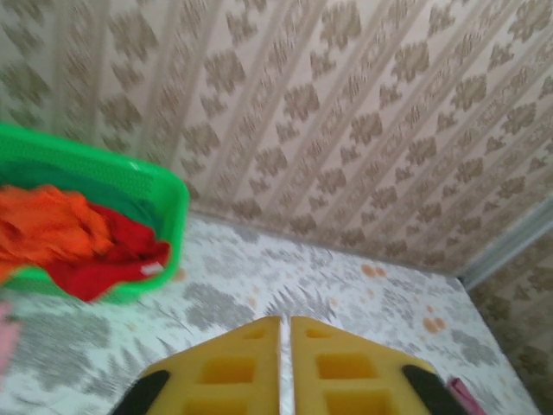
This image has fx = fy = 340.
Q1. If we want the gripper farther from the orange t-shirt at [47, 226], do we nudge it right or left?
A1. right

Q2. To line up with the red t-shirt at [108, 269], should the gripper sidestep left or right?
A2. left

